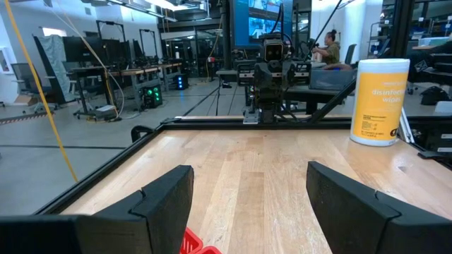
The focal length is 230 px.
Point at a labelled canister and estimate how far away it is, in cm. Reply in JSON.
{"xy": [381, 102], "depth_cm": 54.5}
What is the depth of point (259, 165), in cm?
51.9
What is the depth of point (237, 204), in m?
0.39
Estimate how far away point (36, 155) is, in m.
2.81
